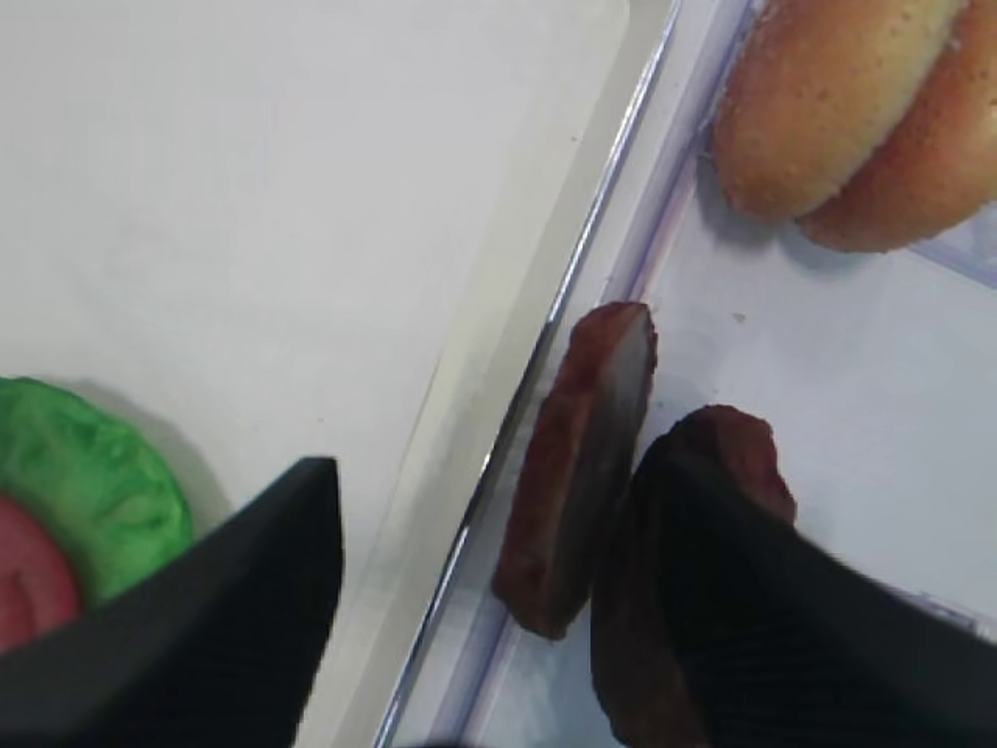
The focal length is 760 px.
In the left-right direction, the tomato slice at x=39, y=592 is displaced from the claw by 12.1 cm left.
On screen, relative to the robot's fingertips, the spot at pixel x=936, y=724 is lower.
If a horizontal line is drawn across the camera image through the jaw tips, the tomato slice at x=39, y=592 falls below it.
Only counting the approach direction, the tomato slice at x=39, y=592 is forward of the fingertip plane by 6.1 cm.
